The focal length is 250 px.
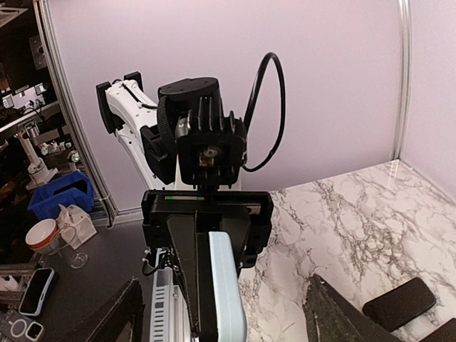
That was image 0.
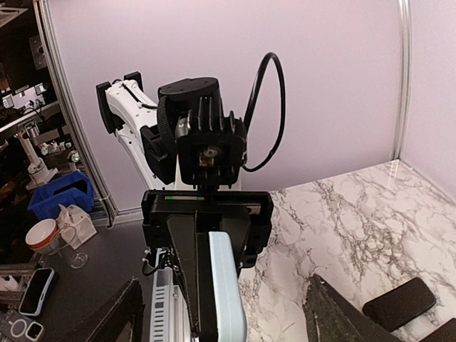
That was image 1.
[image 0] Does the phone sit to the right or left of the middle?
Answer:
right
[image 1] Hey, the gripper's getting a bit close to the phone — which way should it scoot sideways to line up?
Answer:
right
